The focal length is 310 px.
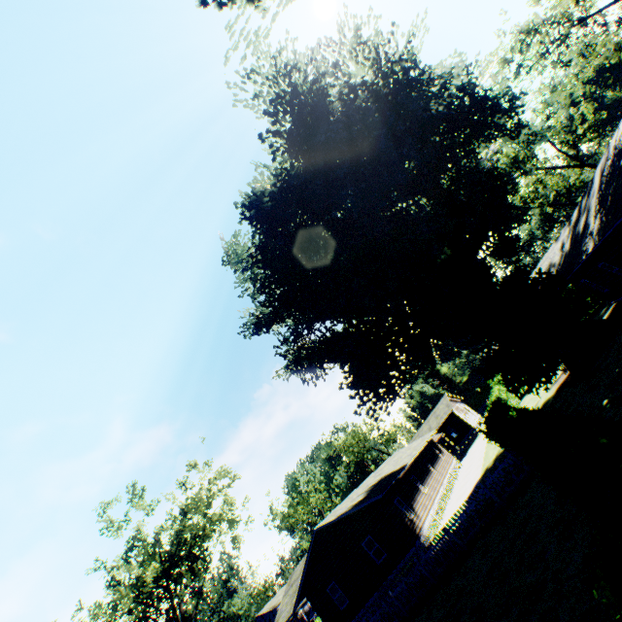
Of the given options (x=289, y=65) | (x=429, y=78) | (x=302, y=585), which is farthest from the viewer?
(x=302, y=585)

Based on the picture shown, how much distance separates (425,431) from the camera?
163 ft

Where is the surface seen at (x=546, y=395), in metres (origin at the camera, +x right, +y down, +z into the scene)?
(17.19, 6.13, 22.69)

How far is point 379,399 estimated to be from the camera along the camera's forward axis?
83.1ft

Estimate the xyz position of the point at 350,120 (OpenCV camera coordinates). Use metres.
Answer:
(2.18, -10.53, 17.23)

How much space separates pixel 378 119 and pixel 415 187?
5470 mm

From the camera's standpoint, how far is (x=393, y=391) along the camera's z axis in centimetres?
2498

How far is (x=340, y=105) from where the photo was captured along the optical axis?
15547 millimetres

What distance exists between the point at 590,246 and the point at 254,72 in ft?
69.2

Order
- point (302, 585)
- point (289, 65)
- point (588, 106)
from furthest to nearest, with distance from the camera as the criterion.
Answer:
1. point (588, 106)
2. point (302, 585)
3. point (289, 65)

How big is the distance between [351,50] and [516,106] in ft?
40.4

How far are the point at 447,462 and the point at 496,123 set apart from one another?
33.5m

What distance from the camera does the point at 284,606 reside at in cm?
2694

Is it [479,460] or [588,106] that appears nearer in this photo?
[479,460]

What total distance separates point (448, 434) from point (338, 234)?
125 ft

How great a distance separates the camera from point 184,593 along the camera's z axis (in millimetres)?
20984

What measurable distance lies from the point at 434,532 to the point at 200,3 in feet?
110

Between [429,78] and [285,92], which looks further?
[285,92]

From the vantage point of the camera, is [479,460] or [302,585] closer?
[302,585]

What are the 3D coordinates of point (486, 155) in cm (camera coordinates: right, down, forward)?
(1554, -1373, 2755)

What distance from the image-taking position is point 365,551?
2252 cm

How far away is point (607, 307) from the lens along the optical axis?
24484mm

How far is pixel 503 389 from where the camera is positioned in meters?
30.6
